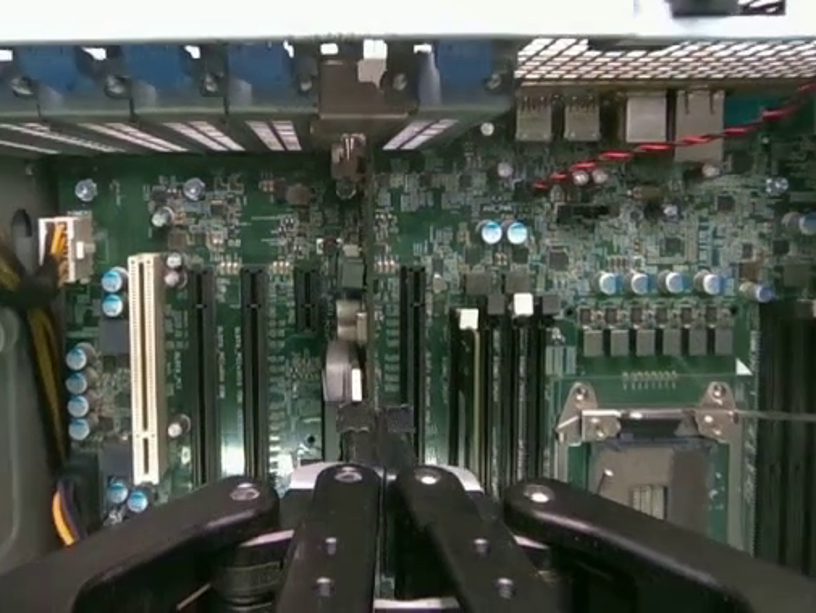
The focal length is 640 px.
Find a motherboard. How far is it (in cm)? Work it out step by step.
Position in the image: (559, 327)
Opposite edges: (66, 303), (759, 329)
Span in pixels = √((759 − 66)² + (329 − 303)²) = 693 px
Physical span ≈ 27.4 cm
Distance = focal length × physical span ÷ span in pixels = 640 × 27.4 ÷ 693 = 25.3 cm
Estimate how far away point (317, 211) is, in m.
0.247
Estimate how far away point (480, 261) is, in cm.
24.9
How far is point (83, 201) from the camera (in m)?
0.245
